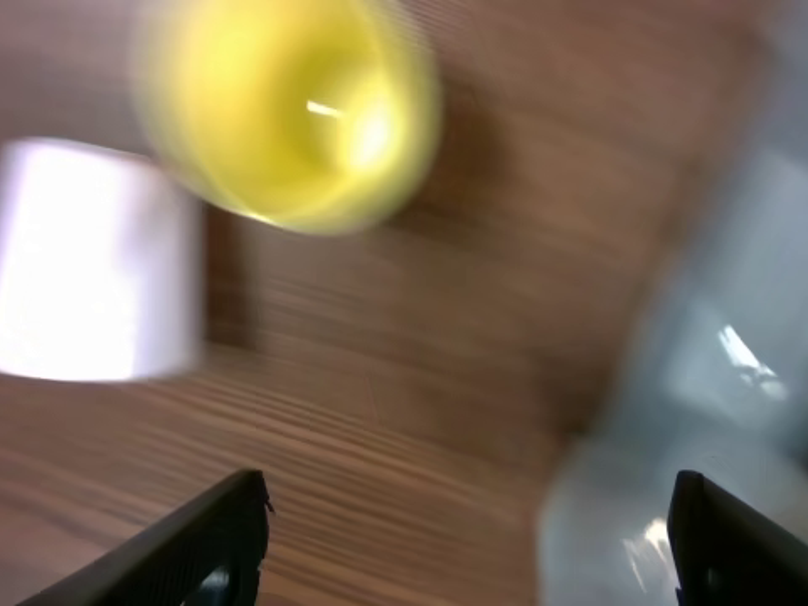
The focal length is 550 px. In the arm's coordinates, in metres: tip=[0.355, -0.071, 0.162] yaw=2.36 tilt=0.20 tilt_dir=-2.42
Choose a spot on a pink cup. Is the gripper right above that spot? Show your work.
Pink cup: pixel (85, 261)
Going straight down, the gripper lands at: (466, 281)
Gap right in the image ~ -0.153 m
Gap up in the image ~ 0.015 m
Image right, in the arm's axes = (cos(yaw), sin(yaw)) = (cos(2.36), sin(2.36)) = (-0.710, 0.704)
Image up, in the arm's axes = (-sin(yaw), cos(yaw)) = (-0.704, -0.710)
Move = gap right * image right + gap up * image up = -0.153 * (-0.710, 0.704) + 0.015 * (-0.704, -0.710) = (0.098, -0.118) m
Target = tip + move = (0.355, -0.071) + (0.098, -0.118) = (0.453, -0.189) m
Length of the move = sqrt(0.098**2 + (-0.118)**2) = 0.153 m
Lined up (within 0.02 m)? 0.153 >= 0.02, so no
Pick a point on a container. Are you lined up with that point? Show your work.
Container: pixel (724, 440)
Going straight down, the gripper lands at: (466, 281)
Gap right in the image ~ 0.137 m
Gap up in the image ~ -0.084 m
Image right, in the arm's axes = (cos(yaw), sin(yaw)) = (cos(2.36), sin(2.36)) = (-0.710, 0.704)
Image up, in the arm's axes = (-sin(yaw), cos(yaw)) = (-0.704, -0.710)
Move = gap right * image right + gap up * image up = 0.137 * (-0.710, 0.704) + (-0.084) * (-0.704, -0.710) = (-0.038, 0.156) m
Target = tip + move = (0.355, -0.071) + (-0.038, 0.156) = (0.317, 0.085) m
Length of the move = sqrt((-0.038)**2 + 0.156**2) = 0.161 m
Lined up (within 0.02 m)? 0.161 >= 0.02, so no
